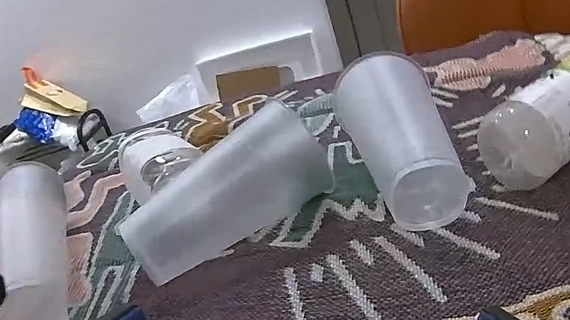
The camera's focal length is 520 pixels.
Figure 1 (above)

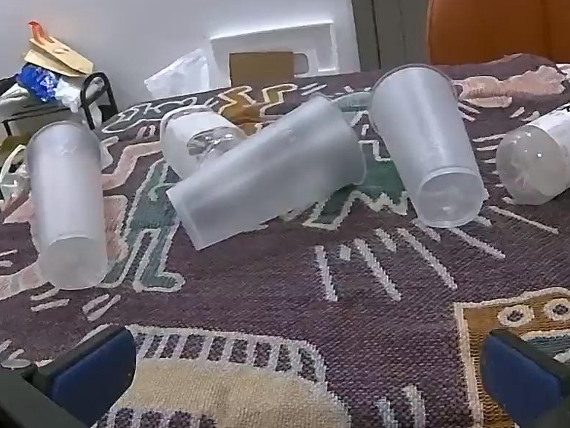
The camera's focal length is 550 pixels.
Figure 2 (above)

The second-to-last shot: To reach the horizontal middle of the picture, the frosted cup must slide left.
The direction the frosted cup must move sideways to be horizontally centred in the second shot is left.
